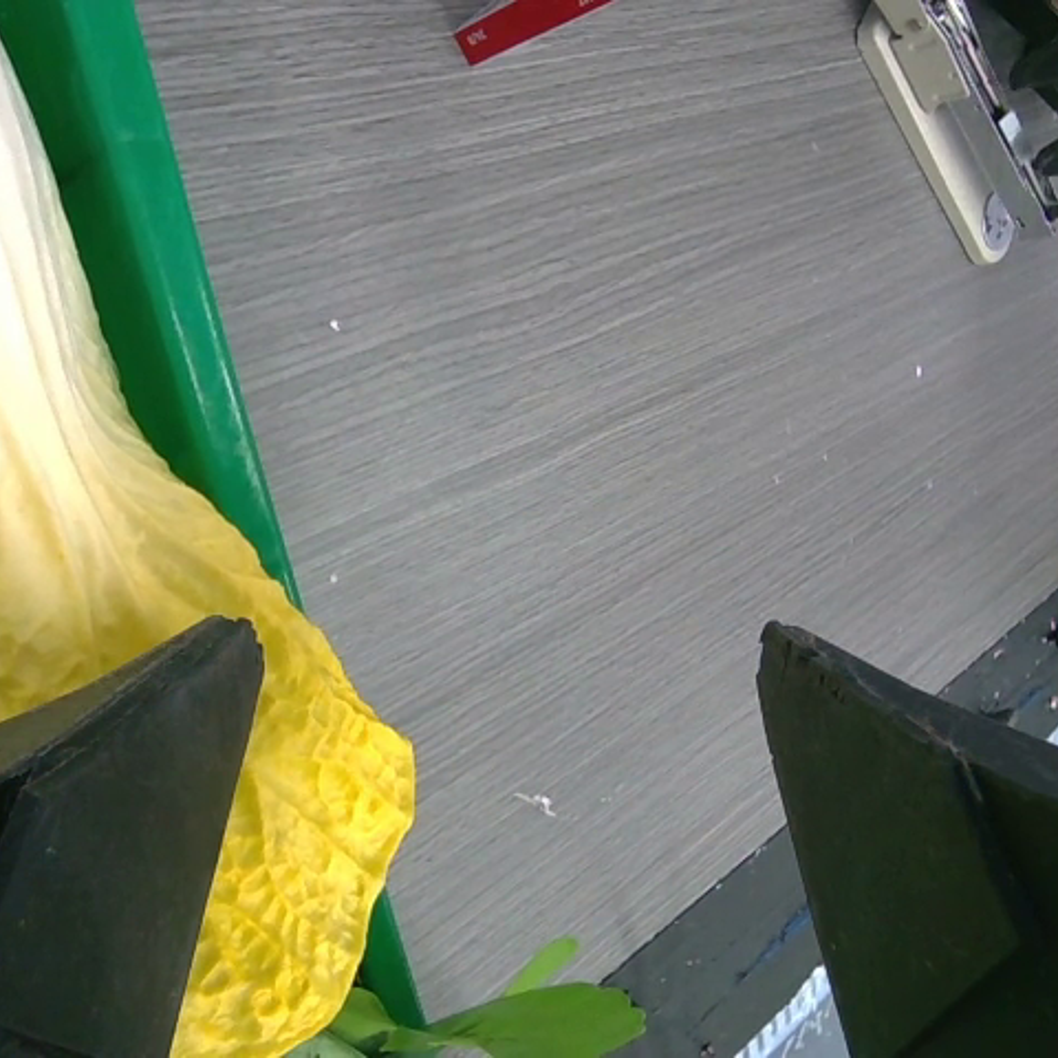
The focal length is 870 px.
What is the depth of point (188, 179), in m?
0.214
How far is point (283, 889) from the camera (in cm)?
13.7
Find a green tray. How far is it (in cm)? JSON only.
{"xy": [78, 56], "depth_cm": 14.4}
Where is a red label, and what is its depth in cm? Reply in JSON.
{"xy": [486, 38], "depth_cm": 24.1}
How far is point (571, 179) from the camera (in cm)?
28.2
